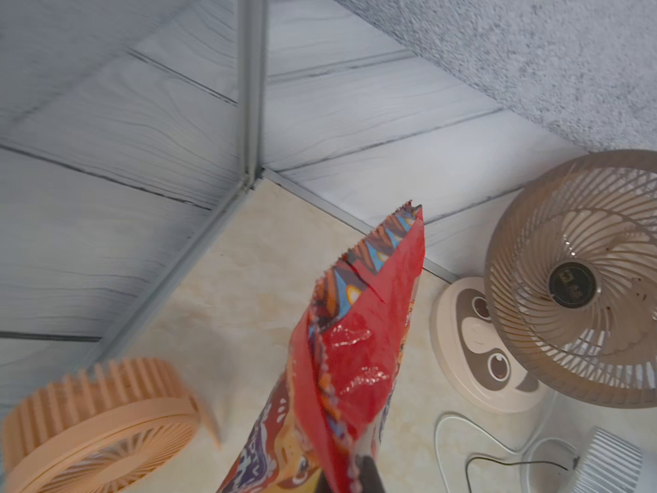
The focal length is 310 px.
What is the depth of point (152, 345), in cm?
37.0
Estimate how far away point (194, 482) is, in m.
0.326
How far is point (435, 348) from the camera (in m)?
0.471
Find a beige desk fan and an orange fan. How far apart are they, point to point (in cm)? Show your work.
Beige desk fan: pixel (617, 279), depth ≈ 29.7 cm
Orange fan: pixel (100, 425), depth ≈ 21.5 cm
Offset across the image ≈ 45.0 cm
Depth offset = 29.7 − 21.5 = 8.2 cm
Straight-line distance = √(offset across the image² + depth offset²) = √(45.0² + 8.2²) = 45.7 cm
